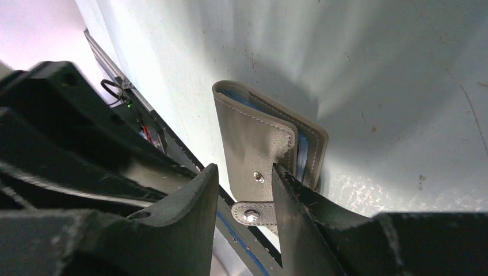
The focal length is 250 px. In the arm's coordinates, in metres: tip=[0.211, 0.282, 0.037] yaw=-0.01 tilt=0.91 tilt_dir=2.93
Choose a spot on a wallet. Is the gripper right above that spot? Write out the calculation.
Wallet: at (270, 136)
Spot straight below the gripper: (258, 159)
Gap right in the image ≈ 0.006 m
Gap up in the image ≈ 0.022 m
Image right, in the arm's axes = (cos(yaw), sin(yaw)) = (cos(-0.01), sin(-0.01)) = (1.000, -0.010)
Image up, in the arm's axes = (-sin(yaw), cos(yaw)) = (0.010, 1.000)
Move = gap right × image right + gap up × image up = 0.006 × (1.000, -0.010) + 0.022 × (0.010, 1.000) = (0.006, 0.022) m
Target = tip + move = (0.211, 0.282) + (0.006, 0.022) = (0.217, 0.304) m
Distance to move = √(0.006² + 0.022²) = 0.023 m
Lined up (within 0.02 m)? 0.023 ≥ 0.02, so no
